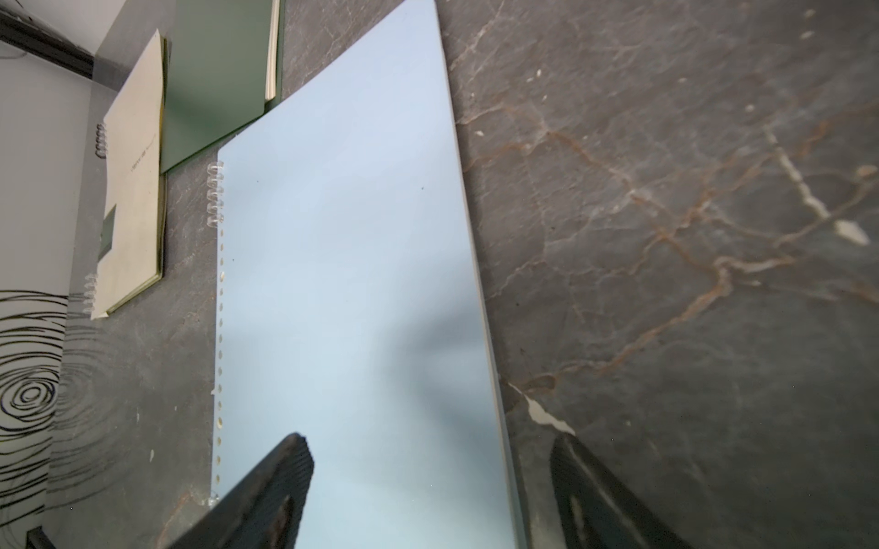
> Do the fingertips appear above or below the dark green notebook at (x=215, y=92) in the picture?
Below
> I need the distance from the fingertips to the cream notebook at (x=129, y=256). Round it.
Approx. 0.39 meters
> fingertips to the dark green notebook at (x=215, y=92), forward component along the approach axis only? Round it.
Approx. 0.23 meters
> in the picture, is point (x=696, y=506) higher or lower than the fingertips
Lower
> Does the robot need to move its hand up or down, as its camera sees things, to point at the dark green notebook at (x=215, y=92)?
Up
